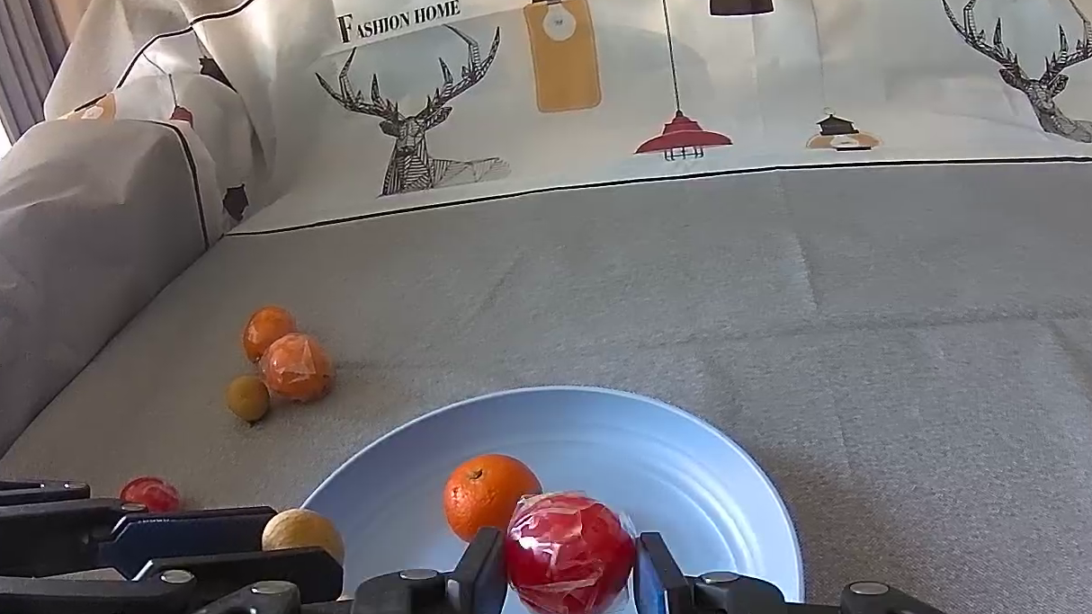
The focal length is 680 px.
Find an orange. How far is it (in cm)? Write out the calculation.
Location: (485, 489)
Edges: (451, 528), (517, 459)
Apparent size = √((517 − 451)² + (528 − 459)²) = 95 px
Actual size ≈ 3.7 cm
Distance from the camera = focal length × actual size ÷ apparent size = 680 × 3.7 ÷ 95 = 26.5 cm
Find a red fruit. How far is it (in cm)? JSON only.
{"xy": [569, 554], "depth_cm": 13.5}
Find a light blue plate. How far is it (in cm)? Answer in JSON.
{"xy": [634, 452], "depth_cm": 27.4}
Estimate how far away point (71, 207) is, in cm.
39.0
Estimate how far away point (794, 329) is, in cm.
33.4
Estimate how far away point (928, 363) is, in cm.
29.5
